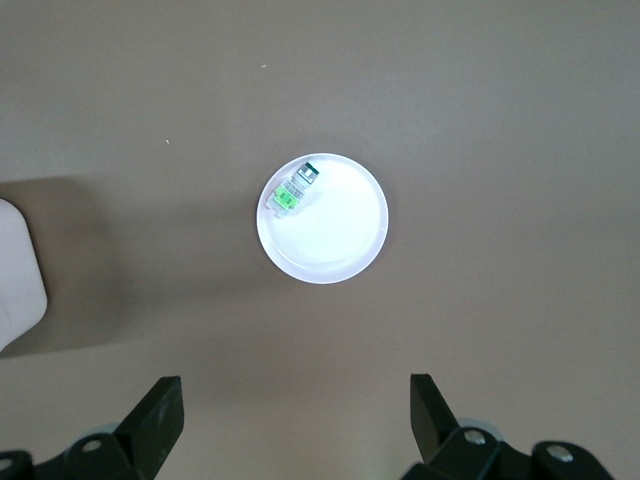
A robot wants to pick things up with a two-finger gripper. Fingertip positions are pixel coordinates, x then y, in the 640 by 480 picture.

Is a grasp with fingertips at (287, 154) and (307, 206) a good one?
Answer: Yes

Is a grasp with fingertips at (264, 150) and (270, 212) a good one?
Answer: No

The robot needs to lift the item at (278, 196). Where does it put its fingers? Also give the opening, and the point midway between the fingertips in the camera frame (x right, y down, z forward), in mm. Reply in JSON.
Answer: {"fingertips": [[299, 148], [302, 211]], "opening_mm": 86, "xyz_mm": [-29, -85, 540]}

